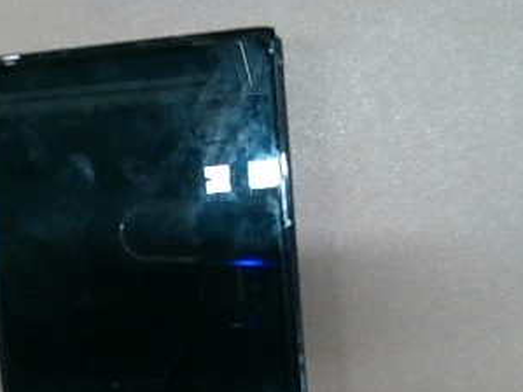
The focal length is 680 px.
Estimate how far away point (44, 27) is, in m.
0.160
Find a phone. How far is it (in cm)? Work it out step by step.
Pixel: (133, 156)
Opposite edges: (4, 384), (302, 361)
Apparent size = √((302 − 4)² + (384 − 361)²) = 299 px
True size ≈ 6.5 cm
Depth = focal length × true size / apparent size = 680 × 6.5 / 299 = 14.8 cm
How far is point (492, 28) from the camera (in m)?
0.155
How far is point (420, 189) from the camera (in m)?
0.160
